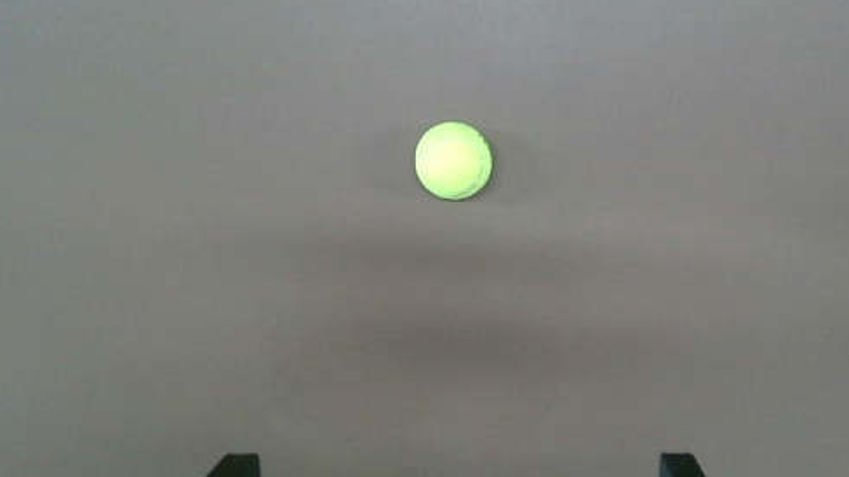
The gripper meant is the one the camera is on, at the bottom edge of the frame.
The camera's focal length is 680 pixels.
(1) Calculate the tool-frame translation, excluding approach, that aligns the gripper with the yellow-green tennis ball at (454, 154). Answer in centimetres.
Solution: left: 3.1 cm; up: 7.3 cm
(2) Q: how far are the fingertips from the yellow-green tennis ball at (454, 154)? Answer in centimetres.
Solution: 40.5 cm
